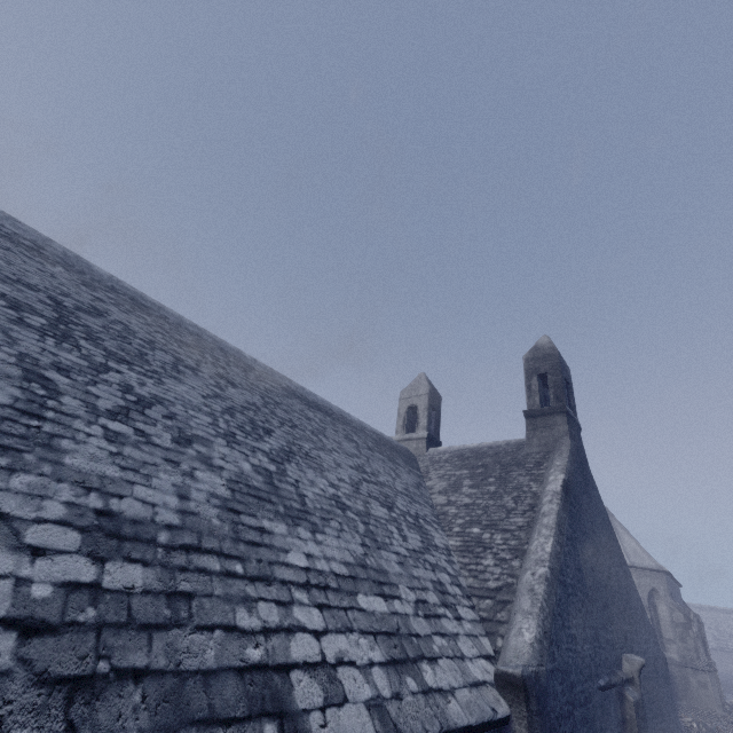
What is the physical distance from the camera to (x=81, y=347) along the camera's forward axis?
196 inches

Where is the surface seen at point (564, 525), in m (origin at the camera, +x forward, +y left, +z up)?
(7.88, -4.25, -3.41)

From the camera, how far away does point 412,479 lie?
1147 cm

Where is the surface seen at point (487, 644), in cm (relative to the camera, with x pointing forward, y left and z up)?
(568, -187, -431)

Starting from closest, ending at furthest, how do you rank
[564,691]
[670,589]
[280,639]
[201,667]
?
1. [201,667]
2. [280,639]
3. [564,691]
4. [670,589]

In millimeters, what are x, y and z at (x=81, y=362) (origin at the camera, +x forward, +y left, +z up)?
(4641, 3604, 51)

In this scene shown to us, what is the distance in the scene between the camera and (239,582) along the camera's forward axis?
338cm

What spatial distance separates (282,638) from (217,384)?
502cm

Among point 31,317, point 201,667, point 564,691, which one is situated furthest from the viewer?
point 564,691

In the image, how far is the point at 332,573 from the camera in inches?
176

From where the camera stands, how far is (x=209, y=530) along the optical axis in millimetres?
3656

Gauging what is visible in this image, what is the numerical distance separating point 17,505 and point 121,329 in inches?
182

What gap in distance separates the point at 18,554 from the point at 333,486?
15.7 feet

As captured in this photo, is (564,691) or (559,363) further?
(559,363)

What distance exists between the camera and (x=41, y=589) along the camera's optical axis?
2271mm

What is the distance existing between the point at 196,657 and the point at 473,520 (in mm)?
7866

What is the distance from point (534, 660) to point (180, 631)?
192 inches

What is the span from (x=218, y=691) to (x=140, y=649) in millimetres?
593

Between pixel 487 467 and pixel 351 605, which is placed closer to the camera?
pixel 351 605

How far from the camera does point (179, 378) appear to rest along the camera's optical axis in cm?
623

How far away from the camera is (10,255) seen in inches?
242

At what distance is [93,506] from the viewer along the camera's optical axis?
9.83 ft

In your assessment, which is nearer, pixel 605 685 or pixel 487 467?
pixel 605 685
